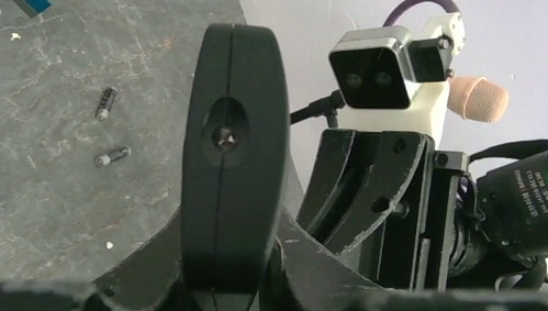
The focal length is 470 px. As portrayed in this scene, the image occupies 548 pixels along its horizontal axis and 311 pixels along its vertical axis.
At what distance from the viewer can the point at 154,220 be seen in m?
0.486

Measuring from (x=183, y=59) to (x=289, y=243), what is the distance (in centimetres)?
56.3

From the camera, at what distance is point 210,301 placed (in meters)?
0.084

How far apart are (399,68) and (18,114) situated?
30.5 cm

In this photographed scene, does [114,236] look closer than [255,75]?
No

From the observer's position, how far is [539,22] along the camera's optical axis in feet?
2.400

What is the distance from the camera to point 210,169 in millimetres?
71

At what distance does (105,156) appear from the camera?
44.4 cm

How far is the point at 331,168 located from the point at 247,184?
0.181m

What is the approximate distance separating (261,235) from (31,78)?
1.295 ft

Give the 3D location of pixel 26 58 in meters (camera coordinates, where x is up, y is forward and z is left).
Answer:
(0.085, 0.400, 0.219)

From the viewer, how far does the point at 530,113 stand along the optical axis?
2.465 feet

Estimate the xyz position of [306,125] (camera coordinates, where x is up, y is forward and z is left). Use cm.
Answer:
(5.5, 87.3, -5.8)

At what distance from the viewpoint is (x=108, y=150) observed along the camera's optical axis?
45.6 cm

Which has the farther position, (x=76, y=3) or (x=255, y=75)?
(x=76, y=3)

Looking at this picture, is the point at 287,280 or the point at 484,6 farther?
the point at 484,6

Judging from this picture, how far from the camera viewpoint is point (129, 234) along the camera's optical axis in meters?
0.448
